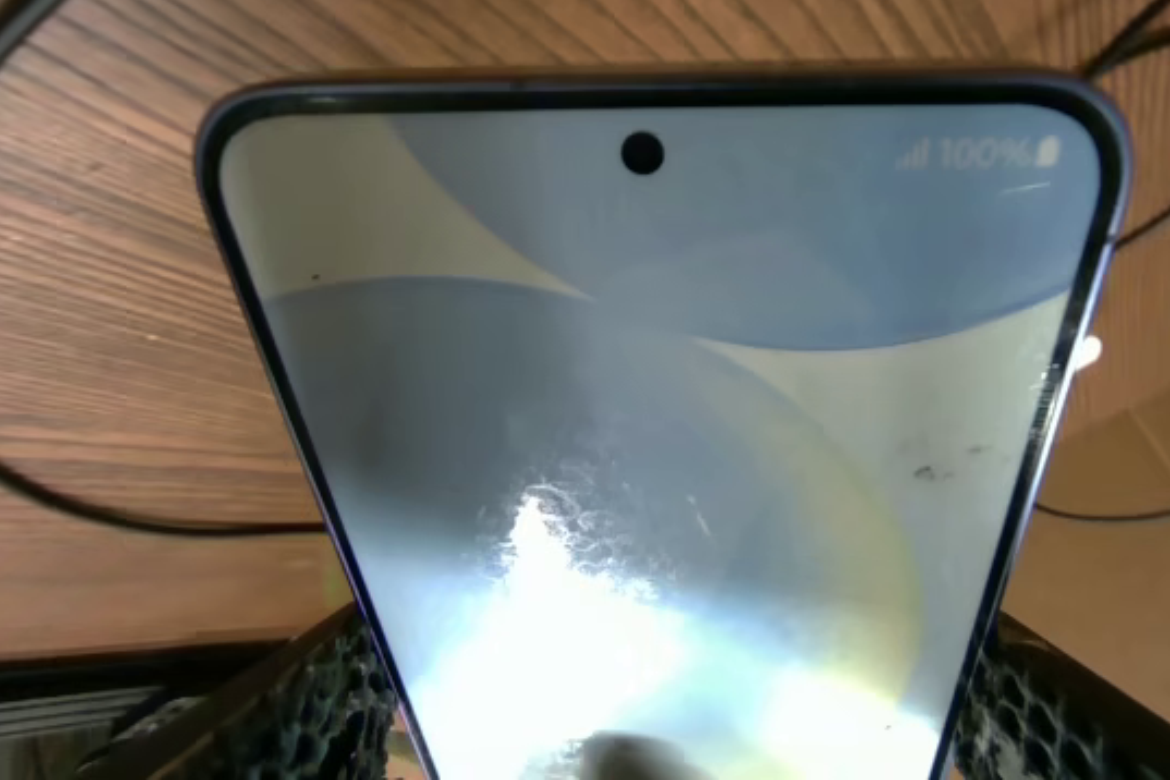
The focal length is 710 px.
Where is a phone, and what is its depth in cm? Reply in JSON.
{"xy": [667, 310], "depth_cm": 6.3}
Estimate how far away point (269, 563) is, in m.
0.333
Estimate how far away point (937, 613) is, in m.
0.082
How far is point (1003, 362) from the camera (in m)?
0.065
